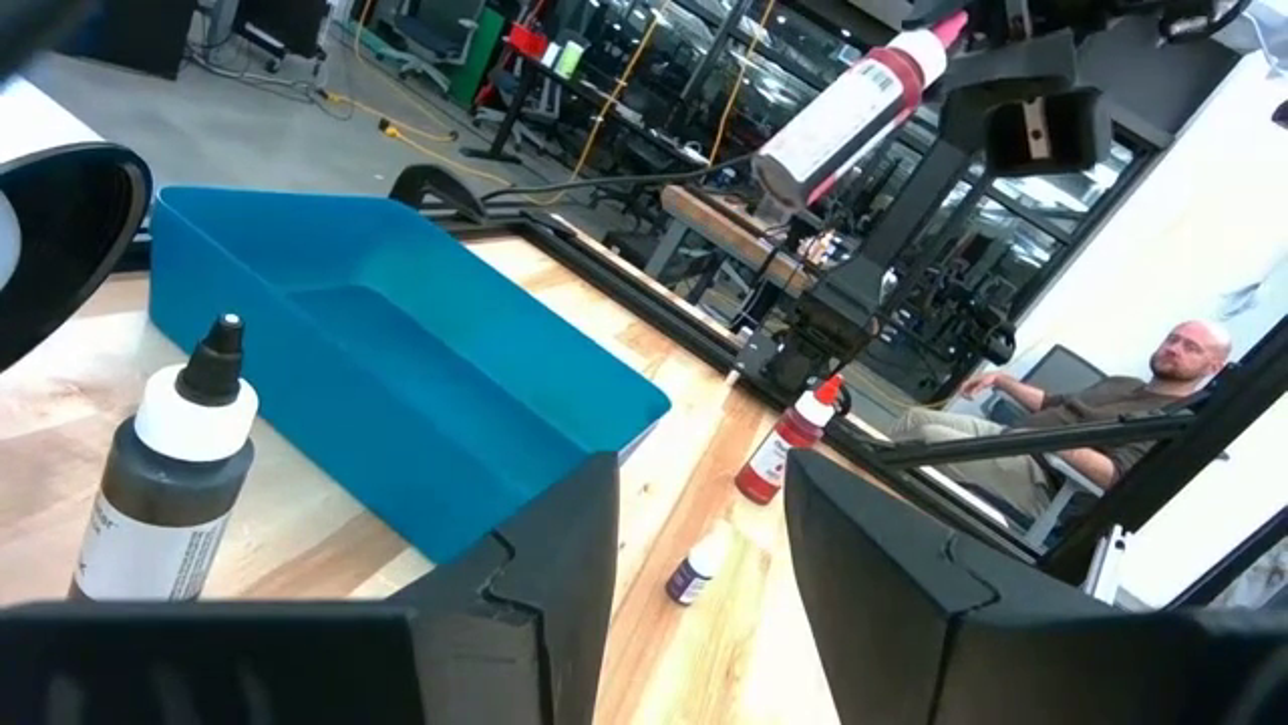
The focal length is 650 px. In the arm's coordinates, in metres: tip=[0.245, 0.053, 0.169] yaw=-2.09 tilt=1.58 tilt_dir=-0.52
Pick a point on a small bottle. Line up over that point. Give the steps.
Small bottle: pixel (182, 454)
Where the gripper would land: below the image
Error right in the image ≈ -0.103 m
Error up in the image ≈ 0.060 m
Image right, in the arm's axes = (cos(yaw), sin(yaw)) = (cos(-2.09), sin(-2.09)) = (-0.496, -0.868)
Image up, in the arm's axes = (-sin(yaw), cos(yaw)) = (0.868, -0.496)
Move = error right × image right + error up × image up = -0.103 × (-0.496, -0.868) + 0.060 × (0.868, -0.496) = (0.103, 0.060) m
New position = tip + move = (0.245, 0.053) + (0.103, 0.060) = (0.348, 0.113) m
Length of the move = √(0.103² + 0.060²) = 0.119 m
Lined up before the move (within 0.02 m)? 0.119 ≥ 0.02, so no
